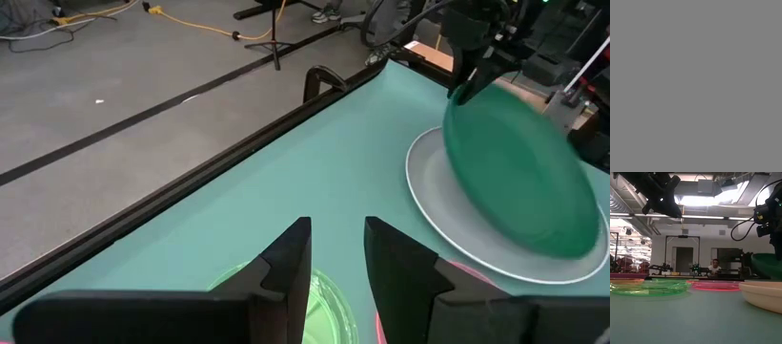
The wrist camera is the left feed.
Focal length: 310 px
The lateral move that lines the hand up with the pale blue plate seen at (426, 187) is 0.15 metres right.
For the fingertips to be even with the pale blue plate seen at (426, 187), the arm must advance 0.29 metres.
